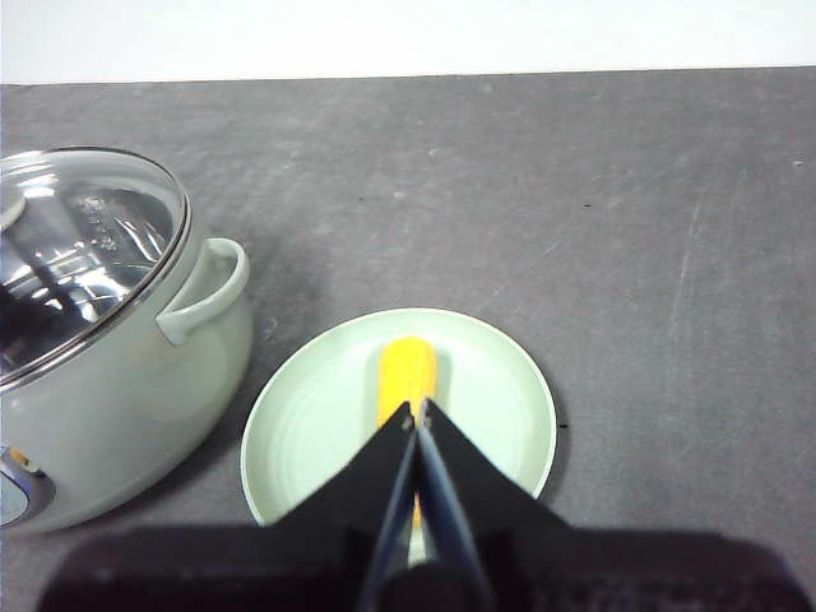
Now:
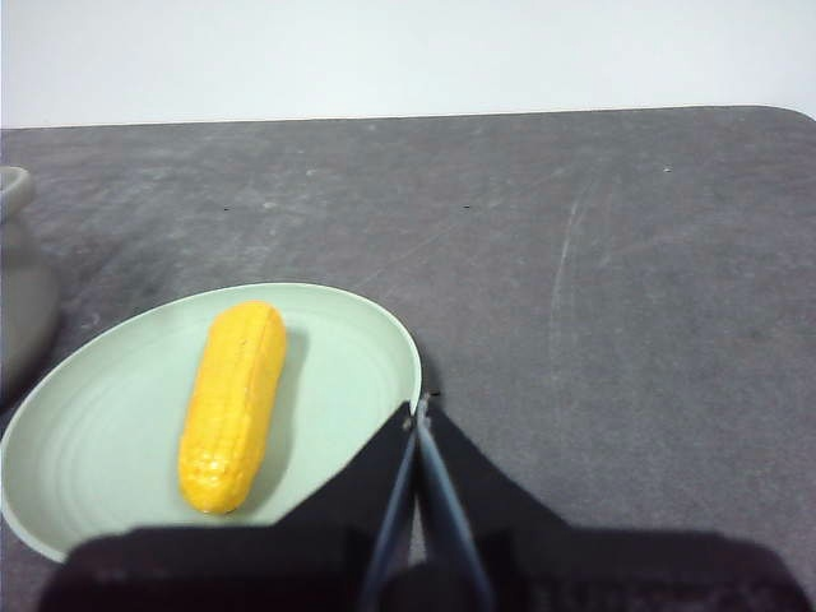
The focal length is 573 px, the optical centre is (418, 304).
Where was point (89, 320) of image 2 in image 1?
[270, 324]
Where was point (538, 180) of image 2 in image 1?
[660, 171]
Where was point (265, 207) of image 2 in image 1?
[396, 197]
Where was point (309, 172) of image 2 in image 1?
[431, 152]
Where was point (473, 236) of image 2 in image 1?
[594, 245]
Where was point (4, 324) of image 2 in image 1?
[229, 359]
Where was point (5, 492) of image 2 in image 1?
[255, 502]
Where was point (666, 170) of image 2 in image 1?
[796, 162]
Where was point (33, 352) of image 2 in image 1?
[244, 370]
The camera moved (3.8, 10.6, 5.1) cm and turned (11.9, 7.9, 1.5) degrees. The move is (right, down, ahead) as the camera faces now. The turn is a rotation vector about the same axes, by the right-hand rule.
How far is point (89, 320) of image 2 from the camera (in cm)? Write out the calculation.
Same point in image 1: (270, 324)
Lens distortion: small
Corrected for the turn = (270, 324) rotated by (-11.9, -7.9, -1.5) degrees = (178, 455)
Disparity in y = 455 - 320 = 135 px
Pixels from centre = 455 - 304 = 151 px
Depth = (focal length * move down - pixels from centre * move ahead) / disparity = (573 * 10.6 - 151 * 5.1) / 135 = (6073.8 - 770.1) / 135 = 5303.7 / 135 = 39.3 cm
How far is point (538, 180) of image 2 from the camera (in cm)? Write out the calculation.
Same point in image 1: (660, 171)
Lens distortion: small
Corrected for the turn = (660, 171) rotated by (-11.9, -7.9, -1.5) degrees = (565, 291)
Disparity in y = 291 - 180 = 111 px
Pixels from centre = 291 - 304 = -13 px
Depth = (focal length * move down - pixels from centre * move ahead) / disparity = (573 * 10.6 - (-13) * 5.1) / 111 = (6073.8 - (-66.3)) / 111 = 6140.1 / 111 = 55.3 cm
